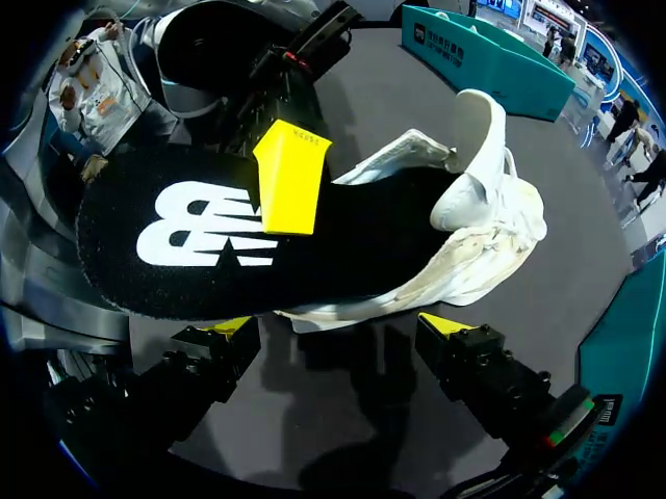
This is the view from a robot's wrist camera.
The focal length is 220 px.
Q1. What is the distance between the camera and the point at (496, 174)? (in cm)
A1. around 6.6 centimeters

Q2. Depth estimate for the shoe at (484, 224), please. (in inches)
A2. around 3.6 inches

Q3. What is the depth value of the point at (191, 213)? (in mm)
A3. around 56 millimeters

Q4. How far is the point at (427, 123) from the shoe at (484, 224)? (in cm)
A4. around 25.3 centimeters

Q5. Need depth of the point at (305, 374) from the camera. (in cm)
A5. around 17.1 centimeters

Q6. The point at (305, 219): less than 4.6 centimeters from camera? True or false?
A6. false

